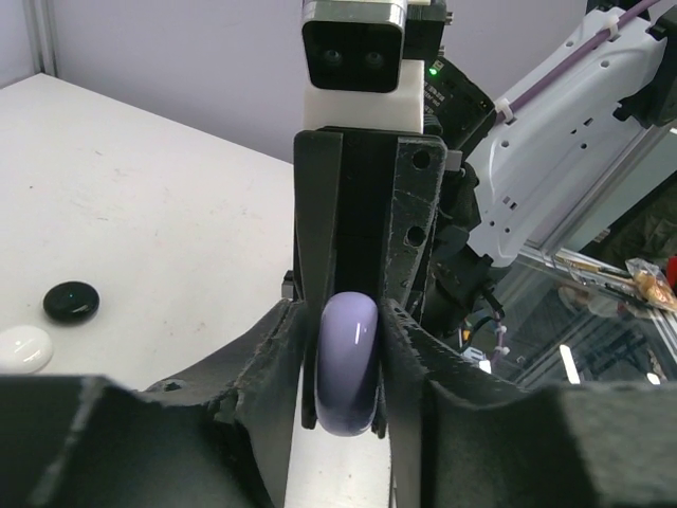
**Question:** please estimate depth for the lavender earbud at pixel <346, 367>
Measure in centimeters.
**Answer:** ~12.5cm

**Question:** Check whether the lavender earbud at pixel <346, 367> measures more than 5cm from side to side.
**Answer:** no

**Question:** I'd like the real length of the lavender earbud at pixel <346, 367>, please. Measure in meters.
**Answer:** ~0.045m

